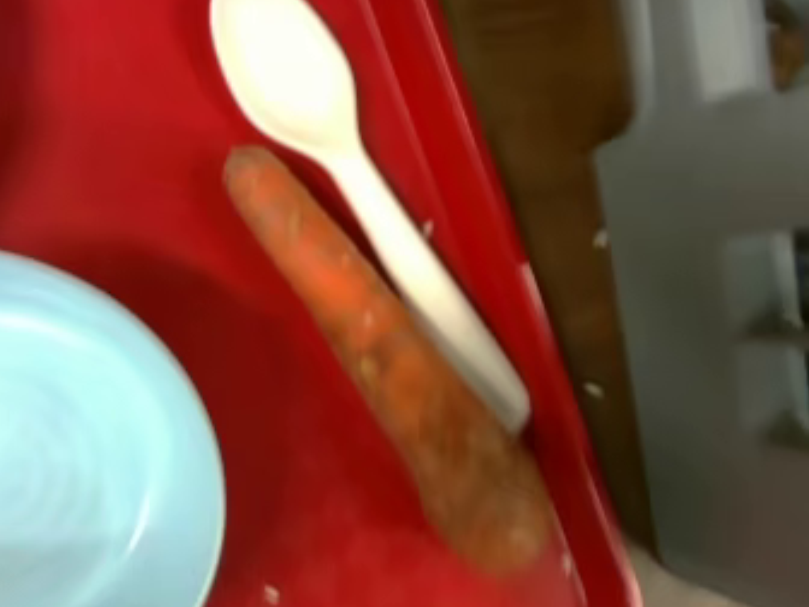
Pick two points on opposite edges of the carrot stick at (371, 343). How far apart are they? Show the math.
Physical size: about 14.3 cm
Edges: (232, 158), (534, 561)
Size in the image = sqrt((534 - 232)^2 + (561 - 158)^2) = 504 px
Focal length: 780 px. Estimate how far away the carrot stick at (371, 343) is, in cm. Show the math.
Depth = focal length * physical size / size in the image = 780 * 14.3 / 504 = 22.1 cm
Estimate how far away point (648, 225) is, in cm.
24.9
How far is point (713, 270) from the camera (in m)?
0.232
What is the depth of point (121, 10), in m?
0.213
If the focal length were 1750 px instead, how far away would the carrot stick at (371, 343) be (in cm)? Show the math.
Depth = focal length * physical size / size in the image = 1750 * 14.3 / 504 = 49.7 cm
